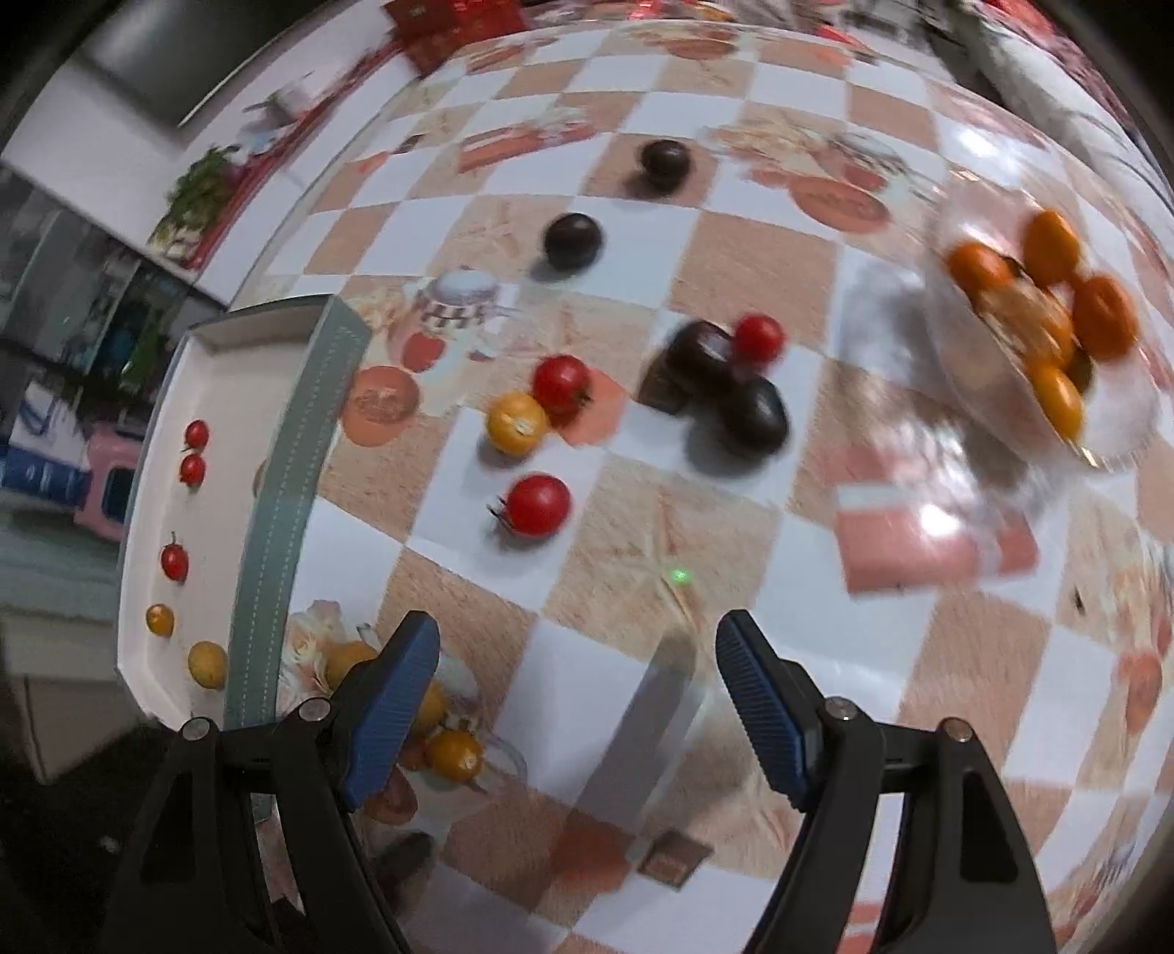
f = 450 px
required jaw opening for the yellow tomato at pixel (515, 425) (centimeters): 2.1
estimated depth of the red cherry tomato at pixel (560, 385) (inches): 5.9
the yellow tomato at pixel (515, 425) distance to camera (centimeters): 15.1
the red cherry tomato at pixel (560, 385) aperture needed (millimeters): 20
